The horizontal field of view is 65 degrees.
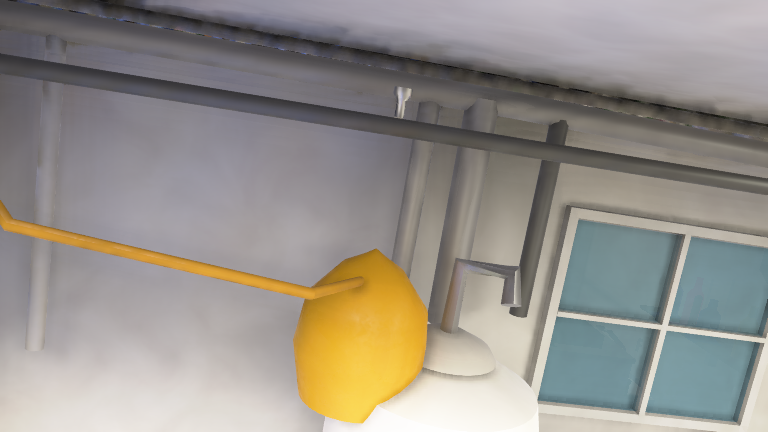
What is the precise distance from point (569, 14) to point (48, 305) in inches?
98.06

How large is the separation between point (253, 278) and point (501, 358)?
183.3 cm

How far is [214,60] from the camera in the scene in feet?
7.36

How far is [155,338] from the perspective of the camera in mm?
2723

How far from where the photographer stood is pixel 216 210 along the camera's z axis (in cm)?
264.2

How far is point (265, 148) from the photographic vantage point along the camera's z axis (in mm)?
2614

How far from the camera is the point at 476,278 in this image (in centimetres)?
283.0

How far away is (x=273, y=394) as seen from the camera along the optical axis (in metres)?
2.83

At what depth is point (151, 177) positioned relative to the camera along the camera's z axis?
2.59 metres

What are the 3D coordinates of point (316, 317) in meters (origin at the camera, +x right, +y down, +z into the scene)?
(-0.204, 0.307, 1.818)

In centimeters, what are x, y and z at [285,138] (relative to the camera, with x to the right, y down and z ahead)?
(-42.9, -33.7, 261.4)

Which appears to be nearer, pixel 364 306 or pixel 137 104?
pixel 364 306

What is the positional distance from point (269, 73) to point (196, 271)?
3.723 feet

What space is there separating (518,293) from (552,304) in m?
0.92

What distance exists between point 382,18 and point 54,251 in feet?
6.14

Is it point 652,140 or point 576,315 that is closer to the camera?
point 652,140

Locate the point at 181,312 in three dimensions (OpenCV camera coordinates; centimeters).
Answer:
(-91.4, 43.6, 271.3)

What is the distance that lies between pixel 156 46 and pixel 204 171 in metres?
0.59

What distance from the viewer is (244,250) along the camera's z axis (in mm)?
2689

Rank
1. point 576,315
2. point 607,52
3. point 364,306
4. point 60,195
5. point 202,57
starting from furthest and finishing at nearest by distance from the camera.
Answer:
point 576,315 → point 60,195 → point 202,57 → point 364,306 → point 607,52

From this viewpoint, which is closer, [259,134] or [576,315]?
[259,134]

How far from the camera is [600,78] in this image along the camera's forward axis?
212.8 cm

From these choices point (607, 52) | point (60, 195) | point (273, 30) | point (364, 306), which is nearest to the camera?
point (607, 52)
